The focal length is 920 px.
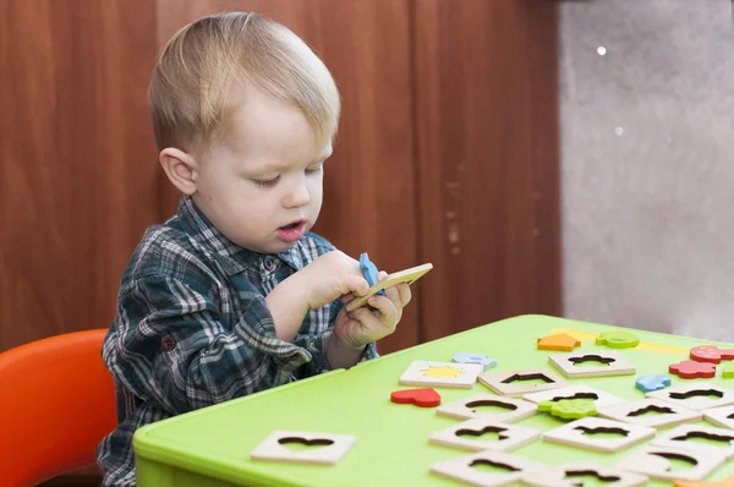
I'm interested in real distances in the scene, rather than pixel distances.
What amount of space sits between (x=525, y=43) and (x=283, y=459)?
1.72 meters

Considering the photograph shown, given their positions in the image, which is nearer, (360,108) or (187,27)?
(187,27)

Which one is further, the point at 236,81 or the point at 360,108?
the point at 360,108

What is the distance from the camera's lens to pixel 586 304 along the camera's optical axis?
2.30m

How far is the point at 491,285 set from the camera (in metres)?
2.15

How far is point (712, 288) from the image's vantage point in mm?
2109

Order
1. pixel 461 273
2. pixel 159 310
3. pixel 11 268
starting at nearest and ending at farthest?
1. pixel 159 310
2. pixel 11 268
3. pixel 461 273

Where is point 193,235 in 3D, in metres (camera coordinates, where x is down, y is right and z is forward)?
(-0.01, -0.19, 1.02)

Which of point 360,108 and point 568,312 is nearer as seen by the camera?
point 360,108

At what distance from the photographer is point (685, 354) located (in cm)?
91

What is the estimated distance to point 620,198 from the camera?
222 cm

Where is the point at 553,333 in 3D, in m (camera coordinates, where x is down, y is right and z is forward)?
(0.10, 0.20, 1.01)

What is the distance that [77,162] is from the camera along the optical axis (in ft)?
5.85

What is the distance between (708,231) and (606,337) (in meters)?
1.26

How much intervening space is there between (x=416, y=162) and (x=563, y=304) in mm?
583

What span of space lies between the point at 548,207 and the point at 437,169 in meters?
0.36

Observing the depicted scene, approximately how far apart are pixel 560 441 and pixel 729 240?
62.9 inches

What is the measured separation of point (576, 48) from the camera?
7.29 ft

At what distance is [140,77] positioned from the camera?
5.87ft

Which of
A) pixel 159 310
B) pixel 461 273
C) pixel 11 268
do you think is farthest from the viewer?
pixel 461 273

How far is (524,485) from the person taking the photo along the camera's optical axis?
555mm

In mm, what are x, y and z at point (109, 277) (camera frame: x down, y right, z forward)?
(66, -505, 1801)

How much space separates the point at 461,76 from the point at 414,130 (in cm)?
17
